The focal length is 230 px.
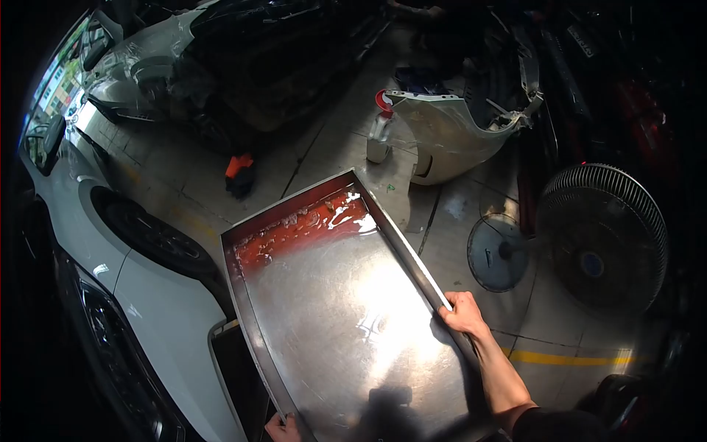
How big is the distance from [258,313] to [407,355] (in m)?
0.42

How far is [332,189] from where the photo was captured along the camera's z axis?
68.8 cm

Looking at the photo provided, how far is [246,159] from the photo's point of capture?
1153 millimetres

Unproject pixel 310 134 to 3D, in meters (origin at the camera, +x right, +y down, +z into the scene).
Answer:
(-0.308, -0.490, 1.273)

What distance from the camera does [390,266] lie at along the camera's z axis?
0.60 metres

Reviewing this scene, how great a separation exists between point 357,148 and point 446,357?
115.4 cm

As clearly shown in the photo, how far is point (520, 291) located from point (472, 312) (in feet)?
3.39

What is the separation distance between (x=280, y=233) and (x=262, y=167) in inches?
27.53

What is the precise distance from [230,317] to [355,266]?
505 mm

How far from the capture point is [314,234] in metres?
0.66

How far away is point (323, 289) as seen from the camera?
0.59 m

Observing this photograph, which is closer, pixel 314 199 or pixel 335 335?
pixel 335 335

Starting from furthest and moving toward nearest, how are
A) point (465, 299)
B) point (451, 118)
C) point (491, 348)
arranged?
1. point (451, 118)
2. point (465, 299)
3. point (491, 348)

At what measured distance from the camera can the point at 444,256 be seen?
1.13m

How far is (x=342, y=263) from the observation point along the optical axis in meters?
0.62

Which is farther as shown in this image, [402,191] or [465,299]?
[402,191]

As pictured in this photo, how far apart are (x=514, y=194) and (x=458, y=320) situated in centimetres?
121.1

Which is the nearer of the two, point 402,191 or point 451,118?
point 451,118

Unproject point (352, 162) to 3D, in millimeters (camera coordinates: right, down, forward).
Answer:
(-56, -308, 1278)

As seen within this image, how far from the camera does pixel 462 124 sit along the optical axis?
66.8 centimetres

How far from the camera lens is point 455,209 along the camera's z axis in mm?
1210

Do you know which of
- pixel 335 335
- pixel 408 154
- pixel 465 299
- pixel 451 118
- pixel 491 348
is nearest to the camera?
pixel 491 348

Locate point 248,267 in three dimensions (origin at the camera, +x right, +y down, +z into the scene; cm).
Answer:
(-34.7, 15.5, 61.9)
